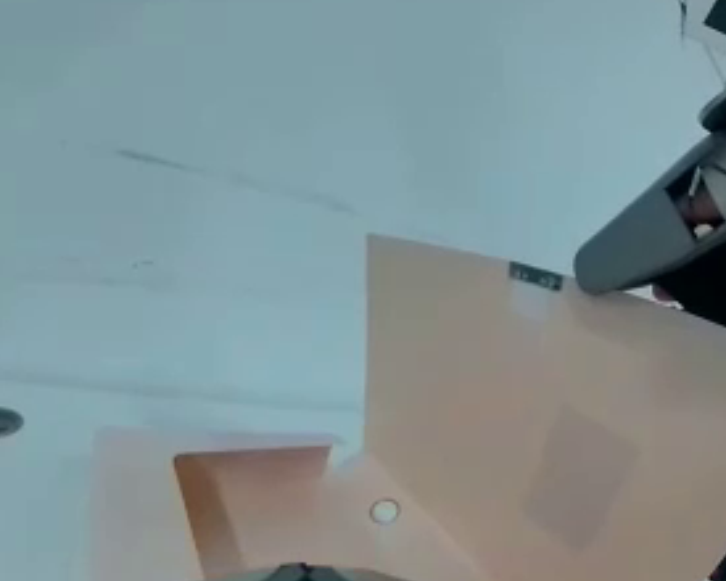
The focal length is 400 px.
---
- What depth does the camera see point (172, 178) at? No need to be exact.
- Around 47 centimeters.
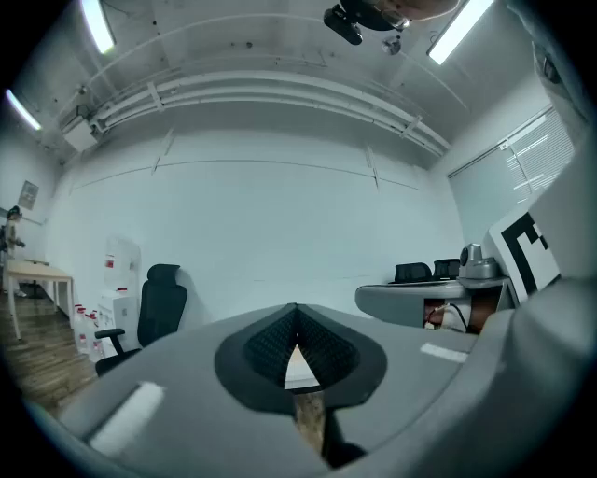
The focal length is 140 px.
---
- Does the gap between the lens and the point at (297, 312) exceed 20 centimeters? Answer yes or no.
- No.
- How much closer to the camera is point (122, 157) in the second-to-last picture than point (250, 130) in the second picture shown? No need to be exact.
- 89 centimeters.
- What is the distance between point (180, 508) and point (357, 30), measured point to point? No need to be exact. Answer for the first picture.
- Around 63 centimeters.
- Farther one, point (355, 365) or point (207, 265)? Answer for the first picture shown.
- Point (355, 365).
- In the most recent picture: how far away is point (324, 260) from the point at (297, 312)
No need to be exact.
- Around 106 centimeters.
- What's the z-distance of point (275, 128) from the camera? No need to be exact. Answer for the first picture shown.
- Around 52 centimeters.
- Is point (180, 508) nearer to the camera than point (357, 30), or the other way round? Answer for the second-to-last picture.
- Point (180, 508).
